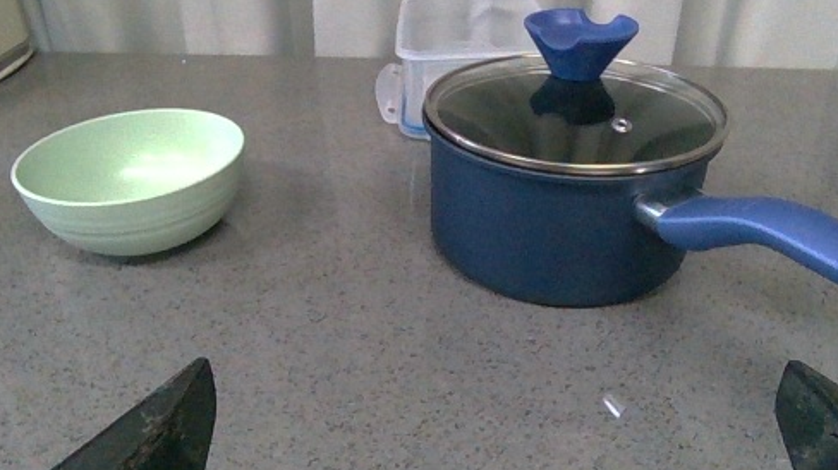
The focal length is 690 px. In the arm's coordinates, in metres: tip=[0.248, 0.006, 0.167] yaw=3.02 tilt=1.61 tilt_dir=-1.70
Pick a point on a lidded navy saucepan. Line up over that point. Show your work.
Lidded navy saucepan: pixel (570, 208)
Going straight down, the gripper lands: below the picture
Error right in the picture ≈ 0.061 m
Error up in the picture ≈ 0.226 m
Picture right, in the arm's axes = (cos(yaw), sin(yaw)) = (cos(3.02), sin(3.02)) = (-0.993, 0.121)
Picture up, in the arm's axes = (-sin(yaw), cos(yaw)) = (-0.121, -0.993)
Move = error right × picture right + error up × picture up = 0.061 × (-0.993, 0.121) + 0.226 × (-0.121, -0.993) = (-0.088, -0.217) m
Goal = tip + move = (0.248, 0.006) + (-0.088, -0.217) = (0.160, -0.211) m
Length of the move = √((-0.088)² + (-0.217)²) = 0.234 m
Lined up already (within 0.02 m)? 0.234 ≥ 0.02, so no
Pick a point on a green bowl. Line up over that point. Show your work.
Green bowl: pixel (127, 179)
Going straight down, the gripper lands: below the picture
Error right in the picture ≈ -0.220 m
Error up in the picture ≈ 0.358 m
Picture right, in the arm's axes = (cos(yaw), sin(yaw)) = (cos(3.02), sin(3.02)) = (-0.993, 0.121)
Picture up, in the arm's axes = (-sin(yaw), cos(yaw)) = (-0.121, -0.993)
Move = error right × picture right + error up × picture up = -0.220 × (-0.993, 0.121) + 0.358 × (-0.121, -0.993) = (0.175, -0.382) m
Goal = tip + move = (0.248, 0.006) + (0.175, -0.382) = (0.423, -0.376) m
Length of the move = √(0.175² + (-0.382)²) = 0.420 m
Lined up already (within 0.02 m)? 0.420 ≥ 0.02, so no
